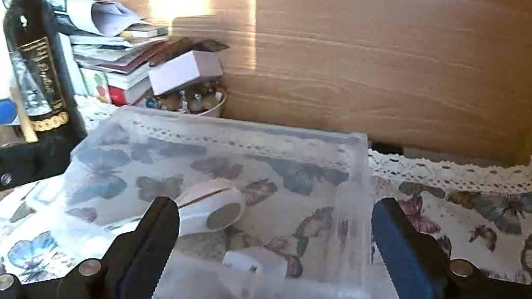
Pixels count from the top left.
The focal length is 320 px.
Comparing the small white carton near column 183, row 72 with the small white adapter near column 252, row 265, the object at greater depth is the small white carton.
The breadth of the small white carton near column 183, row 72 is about 4 cm.
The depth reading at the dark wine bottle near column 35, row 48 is 29 cm.
